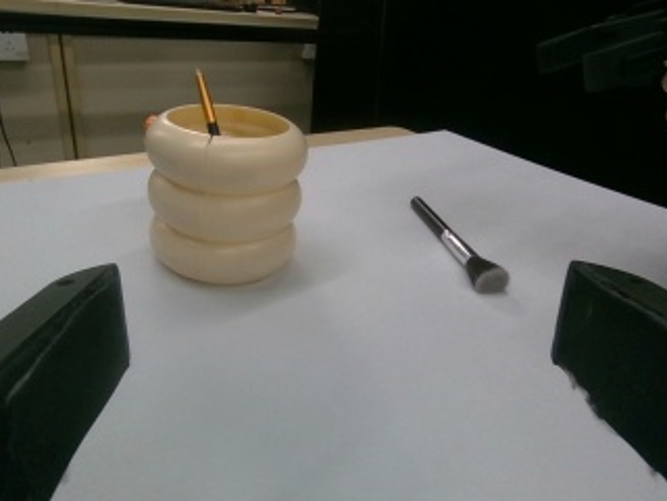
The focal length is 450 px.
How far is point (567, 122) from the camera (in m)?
0.999
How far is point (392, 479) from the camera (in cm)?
19.5
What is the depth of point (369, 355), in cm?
26.0
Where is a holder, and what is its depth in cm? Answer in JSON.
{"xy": [226, 193], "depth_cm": 26.4}
